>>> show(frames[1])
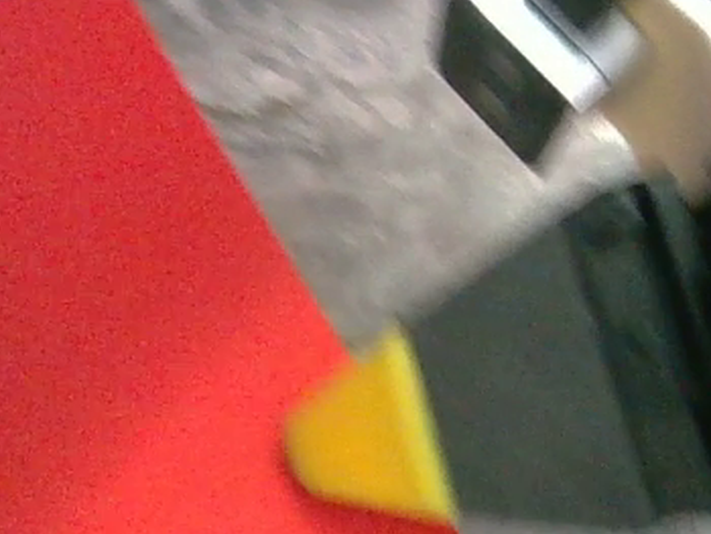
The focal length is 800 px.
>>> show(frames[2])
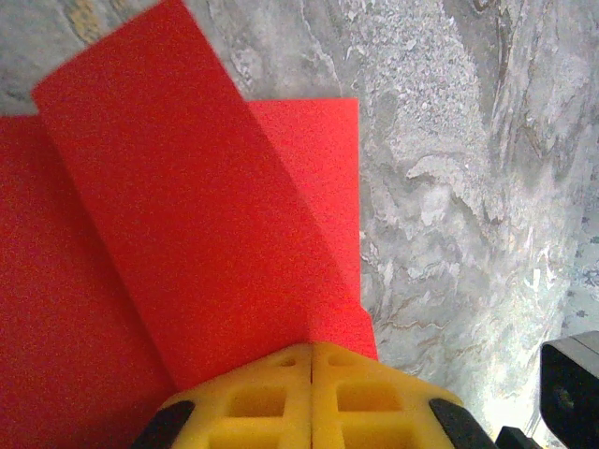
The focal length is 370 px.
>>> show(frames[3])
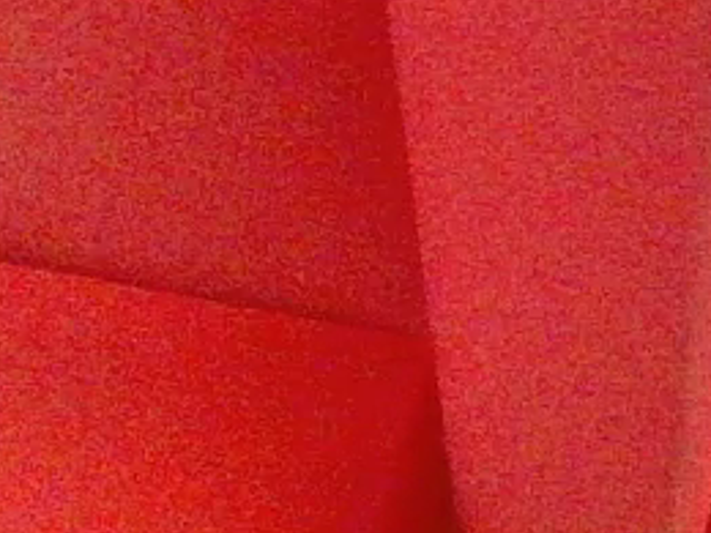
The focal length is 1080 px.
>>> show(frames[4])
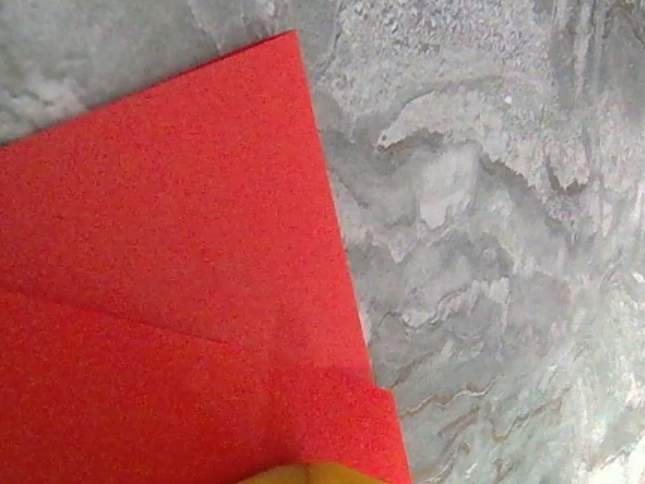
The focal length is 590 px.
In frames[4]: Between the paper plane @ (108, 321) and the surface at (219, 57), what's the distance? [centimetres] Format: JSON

{"answer_cm": 3.4}

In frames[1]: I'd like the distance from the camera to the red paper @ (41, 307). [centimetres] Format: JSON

{"answer_cm": 17.3}

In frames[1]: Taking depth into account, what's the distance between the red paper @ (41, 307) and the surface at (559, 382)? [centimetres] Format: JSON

{"answer_cm": 11.1}

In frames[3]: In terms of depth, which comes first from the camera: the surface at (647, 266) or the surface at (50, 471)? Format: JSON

{"answer": "surface at (647, 266)"}

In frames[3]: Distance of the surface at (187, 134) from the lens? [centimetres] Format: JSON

{"answer_cm": 8.3}

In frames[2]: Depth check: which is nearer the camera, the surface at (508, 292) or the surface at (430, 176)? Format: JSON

{"answer": "surface at (430, 176)"}

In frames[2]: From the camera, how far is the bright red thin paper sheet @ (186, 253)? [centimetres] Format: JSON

{"answer_cm": 6.4}

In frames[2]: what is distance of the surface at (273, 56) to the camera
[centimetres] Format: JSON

{"answer_cm": 7.4}

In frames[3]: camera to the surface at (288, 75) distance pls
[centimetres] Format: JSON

{"answer_cm": 8.1}

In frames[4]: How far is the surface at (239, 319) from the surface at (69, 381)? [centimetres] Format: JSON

{"answer_cm": 2.4}

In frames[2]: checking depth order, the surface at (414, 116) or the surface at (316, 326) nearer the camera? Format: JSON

{"answer": "surface at (316, 326)"}

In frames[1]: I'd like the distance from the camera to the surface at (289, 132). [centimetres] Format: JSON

{"answer_cm": 23.7}

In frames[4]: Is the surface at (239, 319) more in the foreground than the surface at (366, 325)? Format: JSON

{"answer": true}

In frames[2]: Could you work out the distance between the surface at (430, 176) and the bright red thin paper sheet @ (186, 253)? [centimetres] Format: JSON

{"answer_cm": 9.8}

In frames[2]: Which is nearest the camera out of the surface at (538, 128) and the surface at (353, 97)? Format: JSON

{"answer": "surface at (353, 97)"}

